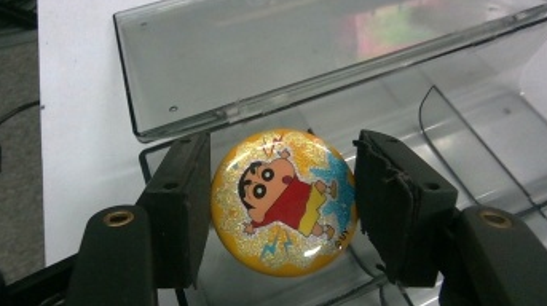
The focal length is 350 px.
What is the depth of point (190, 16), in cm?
20.7
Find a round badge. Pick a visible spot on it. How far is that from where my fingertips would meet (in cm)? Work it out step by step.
Where the fingertips would meet: pixel (282, 153), depth ~ 11.2 cm
Round badge: pixel (283, 185), depth ~ 8.9 cm
Forward = object depth - fingertip depth = 8.9 - 11.2 = -2.3 cm
Right of the fingertips ~ -0.2 cm
Down from the fingertips ~ 0.8 cm
Total distance = sqrt(forward**2 + right**2 + down**2) = sqrt((-2.3)**2 + (-0.2)**2 + 0.8**2) = 2.4 cm
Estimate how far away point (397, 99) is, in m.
0.163
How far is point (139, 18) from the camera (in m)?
0.207
